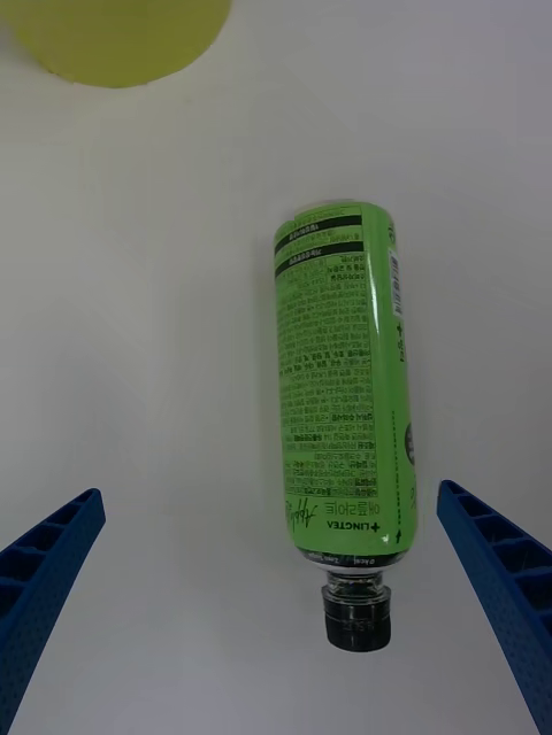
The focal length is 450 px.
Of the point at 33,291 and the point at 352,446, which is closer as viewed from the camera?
the point at 352,446

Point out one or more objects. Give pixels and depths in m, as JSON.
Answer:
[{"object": "black cap", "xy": [357, 613], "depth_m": 0.198}]

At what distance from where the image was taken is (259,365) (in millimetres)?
260

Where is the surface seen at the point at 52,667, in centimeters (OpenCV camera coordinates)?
(-11.7, 15.8, 23.7)

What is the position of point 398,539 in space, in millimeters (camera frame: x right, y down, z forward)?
(53, 72, 192)

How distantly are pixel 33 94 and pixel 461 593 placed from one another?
0.396 metres

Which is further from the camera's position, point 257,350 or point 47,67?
point 47,67

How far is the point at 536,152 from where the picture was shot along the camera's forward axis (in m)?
0.270

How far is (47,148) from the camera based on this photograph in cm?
28.6

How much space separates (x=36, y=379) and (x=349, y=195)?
0.215 meters

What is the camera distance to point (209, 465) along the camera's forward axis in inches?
9.91

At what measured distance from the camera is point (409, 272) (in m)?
0.263

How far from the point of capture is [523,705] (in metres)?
0.229

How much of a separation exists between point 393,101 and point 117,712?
1.271 ft

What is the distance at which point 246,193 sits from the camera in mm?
278

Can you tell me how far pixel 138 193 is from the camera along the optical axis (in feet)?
0.918

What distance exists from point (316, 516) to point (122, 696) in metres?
0.152

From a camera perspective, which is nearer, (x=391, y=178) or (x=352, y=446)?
(x=352, y=446)
